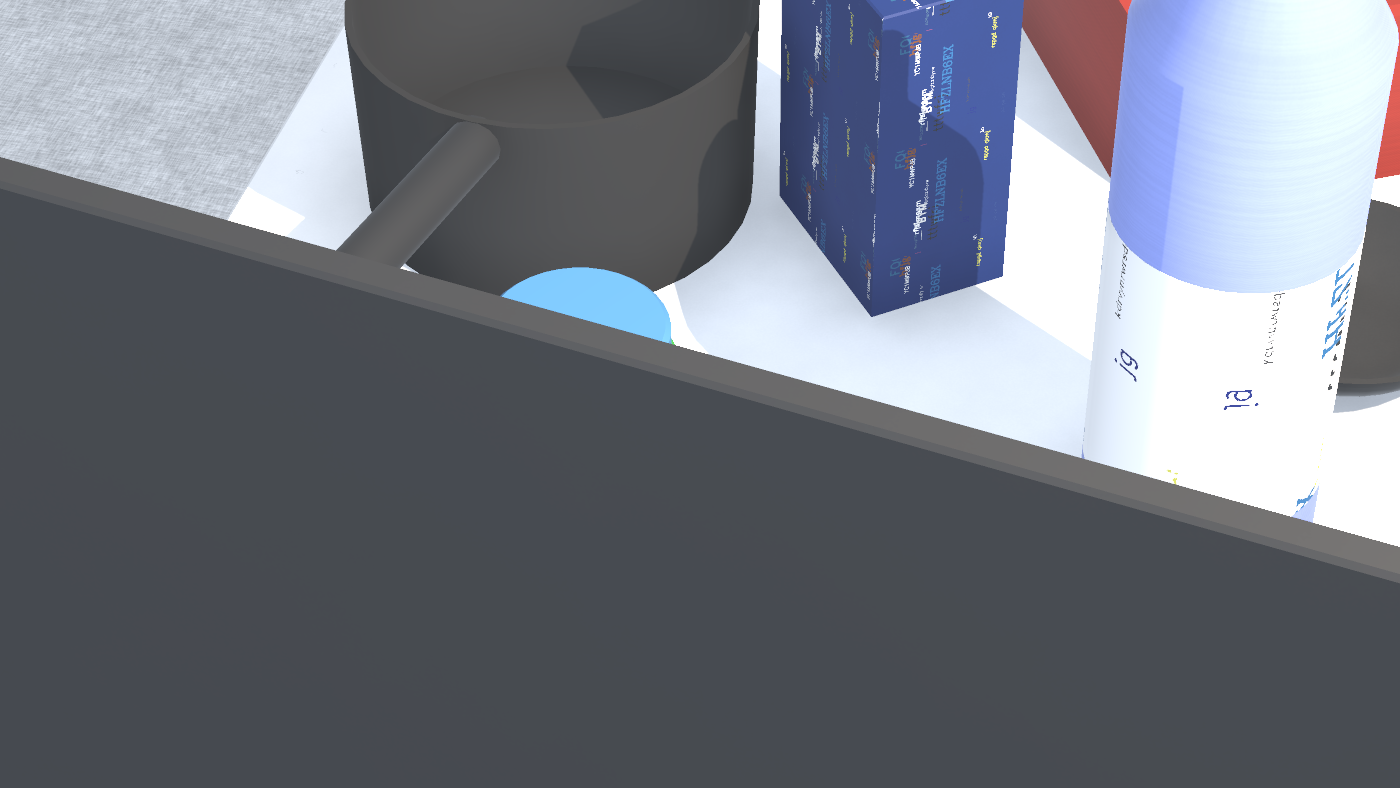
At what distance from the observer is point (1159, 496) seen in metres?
0.50

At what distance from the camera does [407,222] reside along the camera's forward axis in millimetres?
1130

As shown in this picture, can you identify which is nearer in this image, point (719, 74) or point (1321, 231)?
point (1321, 231)

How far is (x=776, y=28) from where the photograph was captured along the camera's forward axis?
55.07 inches

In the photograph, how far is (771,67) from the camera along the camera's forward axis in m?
1.38

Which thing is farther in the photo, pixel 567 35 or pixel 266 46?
pixel 266 46

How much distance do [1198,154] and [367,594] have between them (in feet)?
1.53

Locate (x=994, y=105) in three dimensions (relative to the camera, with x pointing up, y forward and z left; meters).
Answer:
(0.113, 1.203, -0.116)

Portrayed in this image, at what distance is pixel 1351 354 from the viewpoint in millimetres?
1225

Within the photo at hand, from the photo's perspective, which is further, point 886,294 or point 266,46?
point 266,46

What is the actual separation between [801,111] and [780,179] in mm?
53

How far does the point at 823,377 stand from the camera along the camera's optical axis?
122.4 centimetres

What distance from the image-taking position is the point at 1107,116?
1.30 metres

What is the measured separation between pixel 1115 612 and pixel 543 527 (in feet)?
0.36

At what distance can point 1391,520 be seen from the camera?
1.16 meters

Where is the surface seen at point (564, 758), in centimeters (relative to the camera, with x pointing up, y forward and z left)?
(-7.2, 60.7, 2.7)

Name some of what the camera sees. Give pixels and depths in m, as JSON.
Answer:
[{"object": "pot", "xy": [553, 178], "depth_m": 1.207}]

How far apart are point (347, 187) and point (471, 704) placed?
2.404 ft
